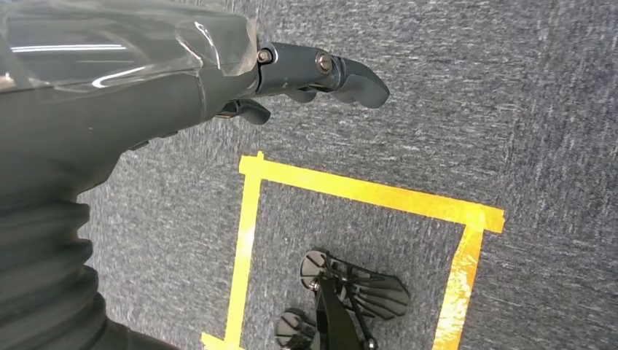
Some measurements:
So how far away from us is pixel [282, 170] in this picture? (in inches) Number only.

21.4

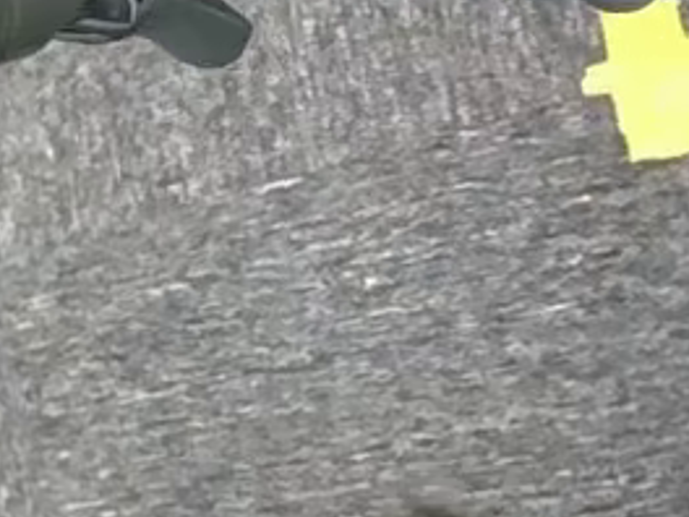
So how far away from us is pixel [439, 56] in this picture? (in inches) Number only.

20.6

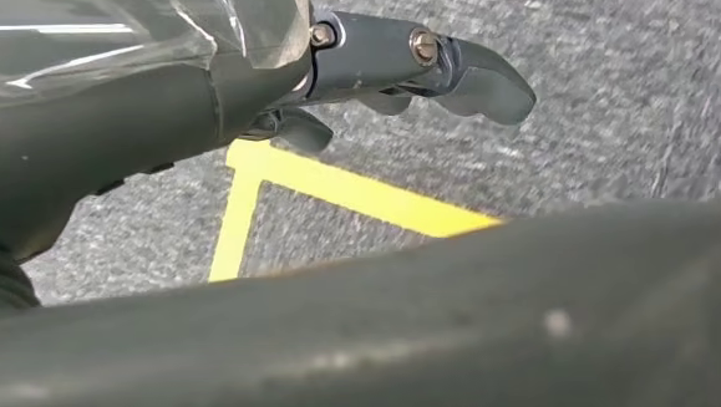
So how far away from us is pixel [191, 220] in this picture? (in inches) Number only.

24.5

